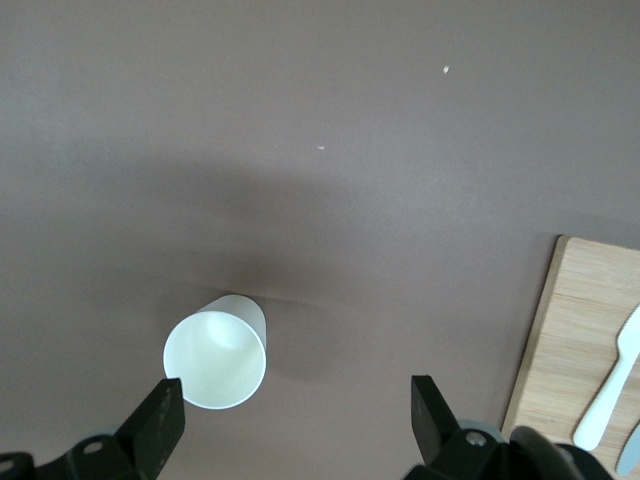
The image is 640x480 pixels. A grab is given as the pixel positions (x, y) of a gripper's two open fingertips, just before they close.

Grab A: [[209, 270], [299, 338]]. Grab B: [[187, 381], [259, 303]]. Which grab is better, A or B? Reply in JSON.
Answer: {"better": "B", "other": "slips"}

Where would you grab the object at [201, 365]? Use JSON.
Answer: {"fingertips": [[177, 314], [272, 374]]}

